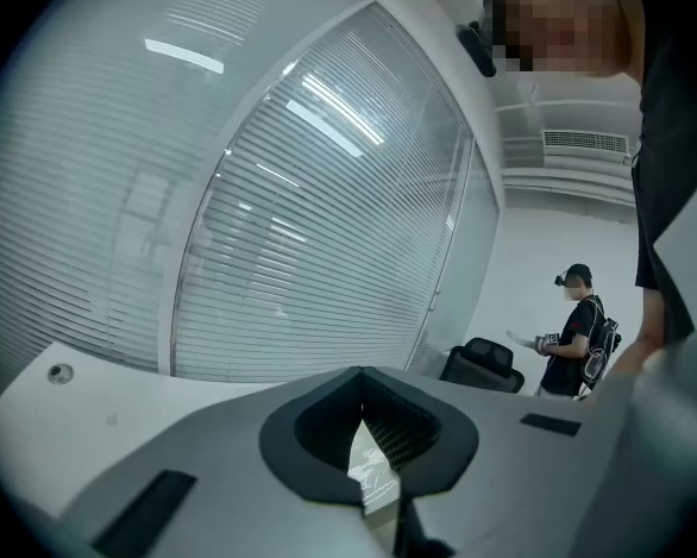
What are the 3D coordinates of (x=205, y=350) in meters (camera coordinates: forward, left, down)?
(0.371, 0.363, 0.178)

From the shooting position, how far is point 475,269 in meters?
1.304

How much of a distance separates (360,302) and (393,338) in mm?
311

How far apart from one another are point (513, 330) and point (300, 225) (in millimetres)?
2014

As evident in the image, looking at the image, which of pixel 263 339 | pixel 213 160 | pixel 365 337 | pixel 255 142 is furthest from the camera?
pixel 365 337

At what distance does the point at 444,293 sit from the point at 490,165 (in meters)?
1.247

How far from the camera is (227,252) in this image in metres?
0.370

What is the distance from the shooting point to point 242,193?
356 mm

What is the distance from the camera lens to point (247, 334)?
43.3 centimetres

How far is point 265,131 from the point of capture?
13.39 inches

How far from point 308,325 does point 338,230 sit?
0.300 metres

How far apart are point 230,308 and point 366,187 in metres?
0.526

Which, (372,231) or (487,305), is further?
(487,305)

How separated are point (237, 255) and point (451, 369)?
1.295 m

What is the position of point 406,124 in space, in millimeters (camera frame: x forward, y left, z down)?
(566, -222, -622)

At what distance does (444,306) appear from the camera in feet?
3.477

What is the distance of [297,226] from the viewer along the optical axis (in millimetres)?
452

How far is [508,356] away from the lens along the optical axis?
0.750 metres

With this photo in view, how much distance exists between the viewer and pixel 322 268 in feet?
1.708

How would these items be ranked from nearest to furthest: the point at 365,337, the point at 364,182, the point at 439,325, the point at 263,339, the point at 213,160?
1. the point at 213,160
2. the point at 263,339
3. the point at 364,182
4. the point at 365,337
5. the point at 439,325

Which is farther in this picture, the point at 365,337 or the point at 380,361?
the point at 380,361

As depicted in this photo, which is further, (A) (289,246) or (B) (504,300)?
(B) (504,300)

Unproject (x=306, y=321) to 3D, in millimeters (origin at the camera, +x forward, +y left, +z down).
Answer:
(526, 128, 129)
